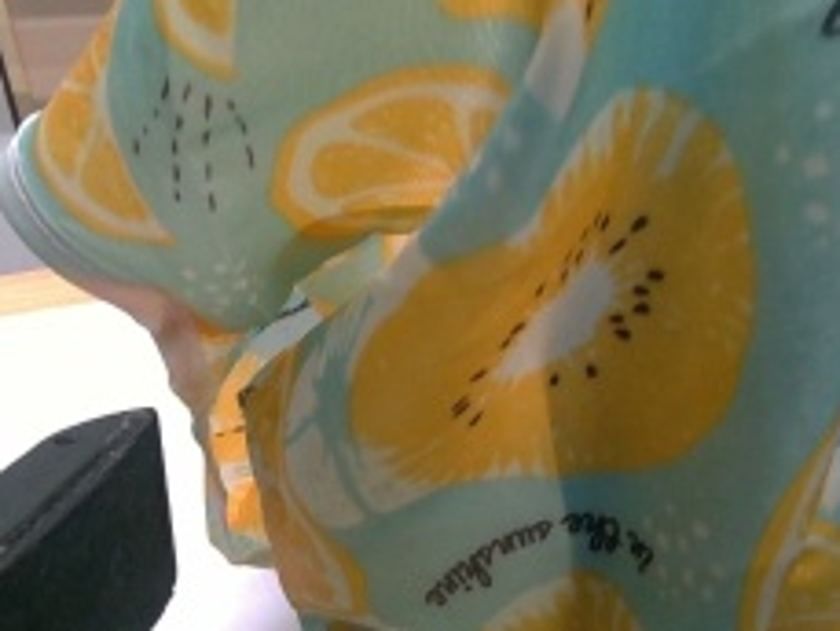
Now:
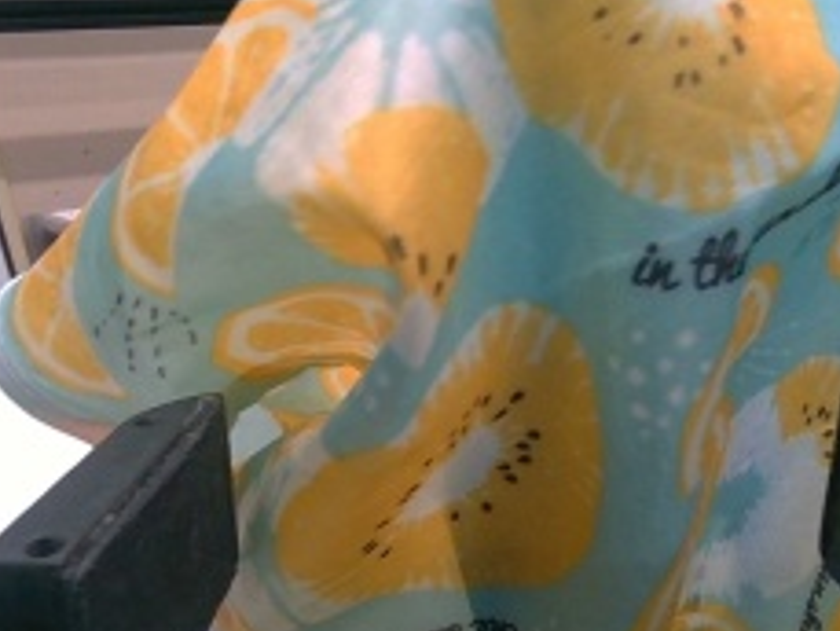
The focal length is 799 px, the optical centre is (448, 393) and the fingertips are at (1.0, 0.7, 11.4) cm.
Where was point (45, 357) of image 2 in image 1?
[76, 194]
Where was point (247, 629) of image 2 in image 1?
[307, 519]
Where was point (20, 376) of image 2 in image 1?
[46, 222]
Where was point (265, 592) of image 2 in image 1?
[334, 465]
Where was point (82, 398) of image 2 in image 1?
[117, 246]
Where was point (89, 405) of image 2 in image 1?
[124, 256]
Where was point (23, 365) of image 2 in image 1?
[51, 208]
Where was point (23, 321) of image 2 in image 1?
[49, 150]
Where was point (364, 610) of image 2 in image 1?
[443, 500]
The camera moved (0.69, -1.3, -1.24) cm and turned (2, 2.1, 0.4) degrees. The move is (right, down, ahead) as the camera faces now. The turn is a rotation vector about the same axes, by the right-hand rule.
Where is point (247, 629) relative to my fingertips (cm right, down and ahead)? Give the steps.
In image 1: (307, 519)
Lens distortion: small
Corrected for the turn = (307, 519) rotated by (-2, -2.1, -0.4) degrees = (277, 550)
Parallax in y = 550 - 629 = -79 px
Pixels from centre = 550 - 393 = 157 px
Depth = (focal length * move down - pixels from centre * move ahead) / parallax = (799 * (-1.3) - 157 * (-1.24)) / (-79) = (-1038.7 - (-194.68)) / (-79) = -844.02 / (-79) = 10.7 cm
Right of the camera = (x - centre x) * depth / focal length = (247 - 448) * 10.7 / 799 = -2.7 cm
Down from the camera = (y - centre y) * depth / focal length = (629 - 393) * 10.7 / 799 = 3.2 cm
From the fingertips = (right, down, depth) - fingertips = (-2.7, 3.2, 10.7) - (1.0, 0.7, 11.4) = (-3.7, 2.5, -0.7) cm
Between the fingers? no
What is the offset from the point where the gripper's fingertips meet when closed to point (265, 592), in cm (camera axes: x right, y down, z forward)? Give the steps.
In image 1: (334, 465)
Lens distortion: small
Corrected for the turn = (334, 465) rotated by (-2, -2.1, -0.4) degrees = (304, 495)
Parallax in y = 495 - 592 = -97 px
Pixels from centre = 495 - 393 = 102 px
Depth = (focal length * move down - pixels from centre * move ahead) / parallax = (799 * (-1.3) - 102 * (-1.24)) / (-97) = (-1038.7 - (-126.48)) / (-97) = -912.22 / (-97) = 9.4 cm
Right of the camera = (x - centre x) * depth / focal length = (265 - 448) * 9.4 / 799 = -2.2 cm
Down from the camera = (y - centre y) * depth / focal length = (592 - 393) * 9.4 / 799 = 2.3 cm
From the fingertips = (right, down, depth) - fingertips = (-2.2, 2.3, 9.4) - (1.0, 0.7, 11.4) = (-3.2, 1.6, -2.0) cm
Between the fingers? maybe
